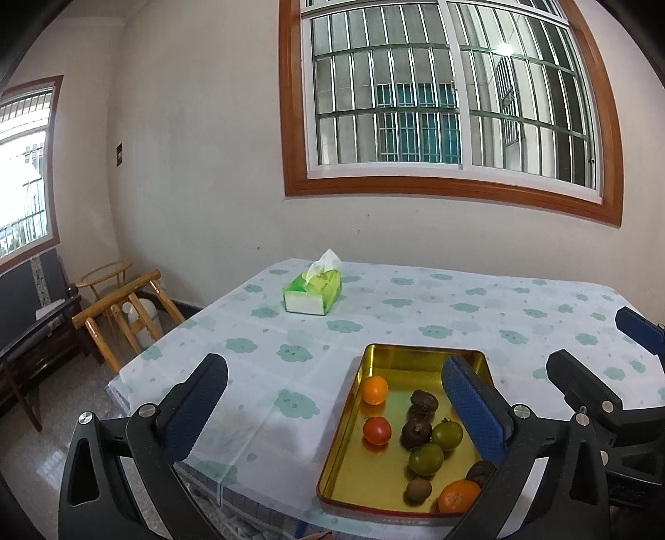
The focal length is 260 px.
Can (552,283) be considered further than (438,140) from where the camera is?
No

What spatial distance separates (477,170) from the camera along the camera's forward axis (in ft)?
2.684

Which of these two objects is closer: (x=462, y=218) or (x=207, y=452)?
(x=207, y=452)

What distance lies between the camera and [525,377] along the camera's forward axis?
298 mm

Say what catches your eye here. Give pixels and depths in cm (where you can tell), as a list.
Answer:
- dark bench [33,332]
- gold metal tray [399,360]: 35.0 cm
- green tissue box [314,293]: 52.0 cm
- table [416,308]: 53.6 cm
- red tomato [377,430]: 24.1 cm

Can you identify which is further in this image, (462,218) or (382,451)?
(462,218)

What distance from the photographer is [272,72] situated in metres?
0.857

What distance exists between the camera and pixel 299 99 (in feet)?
3.023

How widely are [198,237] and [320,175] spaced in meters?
0.845

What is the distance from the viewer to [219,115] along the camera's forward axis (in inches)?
40.53

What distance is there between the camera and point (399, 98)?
3.011ft

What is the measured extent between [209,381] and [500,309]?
59.4cm

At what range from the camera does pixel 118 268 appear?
1423 millimetres

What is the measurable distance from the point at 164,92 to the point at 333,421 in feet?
6.630

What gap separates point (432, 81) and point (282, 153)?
2.523 ft

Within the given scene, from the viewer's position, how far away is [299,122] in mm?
959

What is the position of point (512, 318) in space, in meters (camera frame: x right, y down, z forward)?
(0.389, 0.081, 0.455)

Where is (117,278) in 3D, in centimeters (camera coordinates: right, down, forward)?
(-176.2, -2.4, 153.7)
